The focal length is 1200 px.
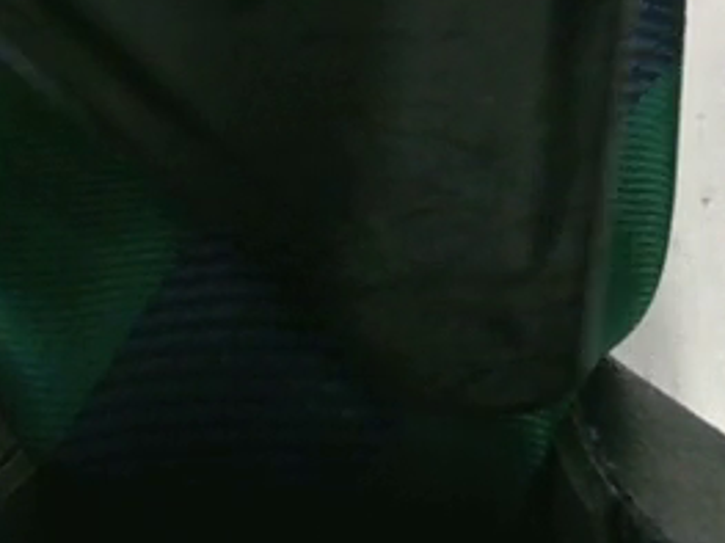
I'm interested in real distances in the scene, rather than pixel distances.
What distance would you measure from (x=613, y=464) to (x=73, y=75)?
4.5cm

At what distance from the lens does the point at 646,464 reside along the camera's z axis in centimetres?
8.4

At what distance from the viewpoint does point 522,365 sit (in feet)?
0.290

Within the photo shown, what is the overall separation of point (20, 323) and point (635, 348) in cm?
9.1

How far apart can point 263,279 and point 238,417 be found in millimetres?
12

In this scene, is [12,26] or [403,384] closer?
[12,26]

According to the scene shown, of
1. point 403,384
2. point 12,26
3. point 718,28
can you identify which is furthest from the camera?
point 718,28

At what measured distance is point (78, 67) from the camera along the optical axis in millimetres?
67

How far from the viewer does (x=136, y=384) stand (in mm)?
92

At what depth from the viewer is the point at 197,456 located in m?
0.095

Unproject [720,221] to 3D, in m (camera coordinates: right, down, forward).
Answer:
(0.050, -0.007, 0.165)

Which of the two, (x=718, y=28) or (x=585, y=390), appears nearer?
(x=585, y=390)

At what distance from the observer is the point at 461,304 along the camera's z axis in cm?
8.3

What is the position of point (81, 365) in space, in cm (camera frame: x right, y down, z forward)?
(-2.1, 0.7, 9.3)

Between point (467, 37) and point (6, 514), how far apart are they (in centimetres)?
4.1

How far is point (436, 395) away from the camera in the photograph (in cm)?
9.0

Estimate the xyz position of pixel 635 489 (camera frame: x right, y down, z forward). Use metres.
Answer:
(0.018, 0.014, 0.079)

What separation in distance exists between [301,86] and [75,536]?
1.63 inches

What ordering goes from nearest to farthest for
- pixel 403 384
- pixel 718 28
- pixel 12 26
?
pixel 12 26, pixel 403 384, pixel 718 28

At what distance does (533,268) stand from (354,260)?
0.012m

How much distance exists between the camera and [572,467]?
86 millimetres

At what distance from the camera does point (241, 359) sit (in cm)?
9.1

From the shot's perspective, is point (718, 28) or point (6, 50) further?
point (718, 28)
